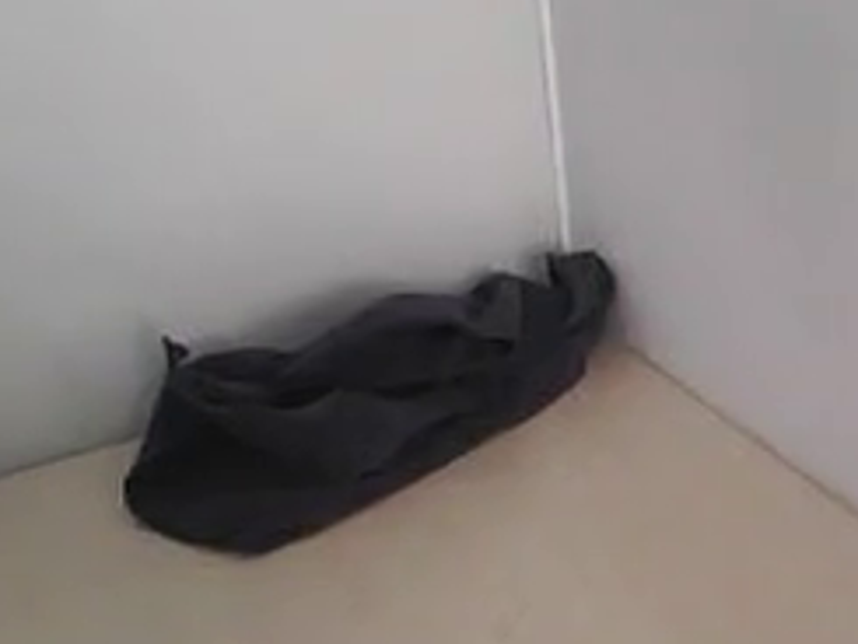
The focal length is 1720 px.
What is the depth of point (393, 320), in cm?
81.5
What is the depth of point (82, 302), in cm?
78.0
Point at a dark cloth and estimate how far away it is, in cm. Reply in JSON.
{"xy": [369, 397], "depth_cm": 76.6}
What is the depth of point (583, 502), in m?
0.762
